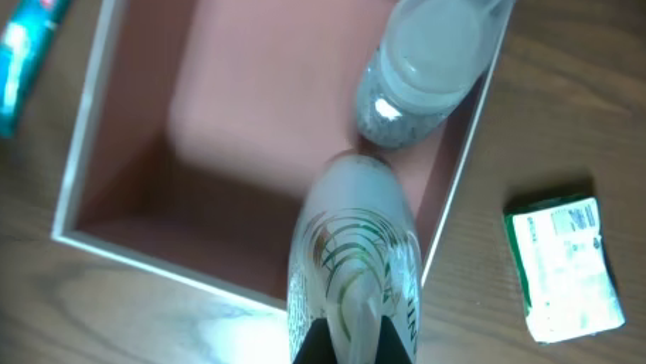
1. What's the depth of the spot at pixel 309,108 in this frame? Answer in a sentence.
The depth of the spot at pixel 309,108 is 315 mm.
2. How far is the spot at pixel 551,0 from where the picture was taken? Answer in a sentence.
In this image, the depth of the spot at pixel 551,0 is roughly 290 mm.
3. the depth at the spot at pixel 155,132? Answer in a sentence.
From the viewpoint of this photo, the spot at pixel 155,132 is 319 mm away.
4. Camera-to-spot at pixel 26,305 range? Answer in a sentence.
In camera coordinates, the spot at pixel 26,305 has a depth of 356 mm.
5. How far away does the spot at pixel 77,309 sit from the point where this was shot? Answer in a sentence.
Measured from the camera, the spot at pixel 77,309 is 351 mm away.
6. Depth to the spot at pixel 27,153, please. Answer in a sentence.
The camera is separated from the spot at pixel 27,153 by 344 mm.
